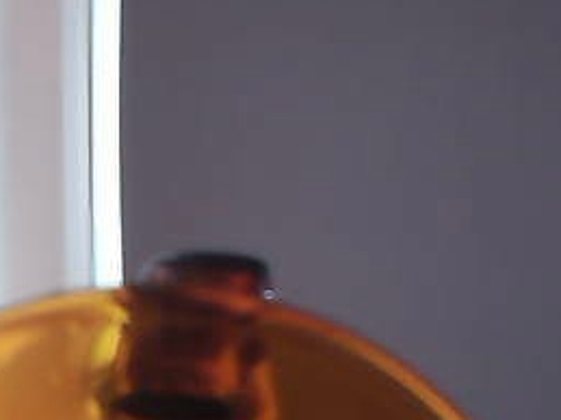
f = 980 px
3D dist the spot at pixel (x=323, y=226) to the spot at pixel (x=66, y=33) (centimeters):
16.8
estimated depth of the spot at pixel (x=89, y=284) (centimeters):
54.5
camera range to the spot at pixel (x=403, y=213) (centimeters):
48.0
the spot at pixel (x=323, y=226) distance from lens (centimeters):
49.1
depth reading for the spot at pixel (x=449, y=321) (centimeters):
47.5
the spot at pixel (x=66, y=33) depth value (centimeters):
51.8
